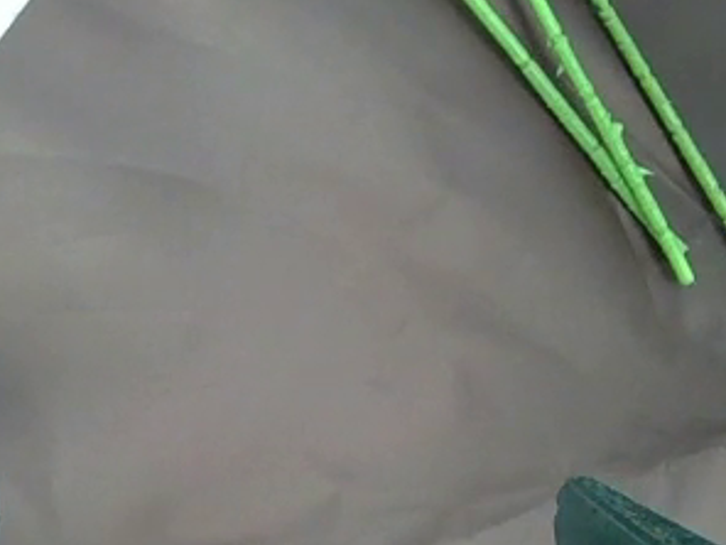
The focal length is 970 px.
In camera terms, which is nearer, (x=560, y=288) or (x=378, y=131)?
(x=378, y=131)

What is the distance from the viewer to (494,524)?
337 millimetres

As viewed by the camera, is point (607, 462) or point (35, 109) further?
point (607, 462)

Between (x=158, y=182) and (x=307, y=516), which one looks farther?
(x=307, y=516)

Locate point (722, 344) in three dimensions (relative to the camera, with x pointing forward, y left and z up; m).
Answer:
(0.359, -0.130, -0.027)

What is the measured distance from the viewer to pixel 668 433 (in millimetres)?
355

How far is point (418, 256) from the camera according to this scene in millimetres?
322

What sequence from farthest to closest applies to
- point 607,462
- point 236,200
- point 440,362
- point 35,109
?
point 607,462
point 440,362
point 236,200
point 35,109

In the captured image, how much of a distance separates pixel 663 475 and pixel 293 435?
0.463 ft

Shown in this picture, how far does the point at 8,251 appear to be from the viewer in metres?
0.28

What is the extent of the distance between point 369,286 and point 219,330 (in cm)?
5.1

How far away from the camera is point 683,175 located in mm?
350

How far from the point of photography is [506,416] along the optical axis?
335 mm

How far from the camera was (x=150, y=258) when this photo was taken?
0.29 metres

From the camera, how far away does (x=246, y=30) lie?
0.987ft

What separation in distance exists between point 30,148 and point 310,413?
4.73 inches

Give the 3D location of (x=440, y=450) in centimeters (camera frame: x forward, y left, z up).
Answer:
(32.9, -2.6, -6.1)

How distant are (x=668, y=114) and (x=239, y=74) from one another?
14.6 cm

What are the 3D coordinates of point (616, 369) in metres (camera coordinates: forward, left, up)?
(0.347, -0.089, -0.035)

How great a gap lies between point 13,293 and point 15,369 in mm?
23

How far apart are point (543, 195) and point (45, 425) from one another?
7.08 inches

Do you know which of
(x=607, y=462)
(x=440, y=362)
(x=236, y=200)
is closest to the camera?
(x=236, y=200)

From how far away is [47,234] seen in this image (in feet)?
0.94
